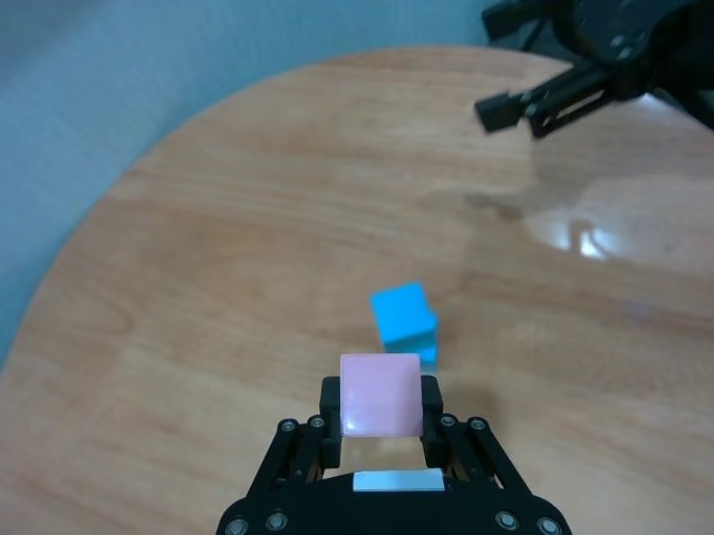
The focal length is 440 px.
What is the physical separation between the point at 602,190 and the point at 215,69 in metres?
0.39

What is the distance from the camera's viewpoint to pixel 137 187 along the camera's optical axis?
410 mm

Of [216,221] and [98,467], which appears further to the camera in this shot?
[216,221]

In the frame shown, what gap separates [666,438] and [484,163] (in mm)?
223

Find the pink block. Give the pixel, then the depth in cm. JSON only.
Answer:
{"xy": [379, 396], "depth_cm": 16.2}

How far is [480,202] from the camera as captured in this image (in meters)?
0.34

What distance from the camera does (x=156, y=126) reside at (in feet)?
1.42

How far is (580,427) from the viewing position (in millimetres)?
256

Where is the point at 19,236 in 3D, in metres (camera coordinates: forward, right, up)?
(0.367, -0.281, 0.030)

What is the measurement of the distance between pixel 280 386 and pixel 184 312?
0.10 m

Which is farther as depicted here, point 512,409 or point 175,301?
point 175,301

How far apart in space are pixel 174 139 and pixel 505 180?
31.5cm

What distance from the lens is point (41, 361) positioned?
343 millimetres

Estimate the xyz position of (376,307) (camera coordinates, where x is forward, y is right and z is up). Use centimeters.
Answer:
(24.9, 1.4, -2.0)

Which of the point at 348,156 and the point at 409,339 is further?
the point at 348,156

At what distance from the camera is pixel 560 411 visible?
0.26m

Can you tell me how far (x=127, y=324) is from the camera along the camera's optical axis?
344 millimetres

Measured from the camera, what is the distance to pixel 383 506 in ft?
0.32
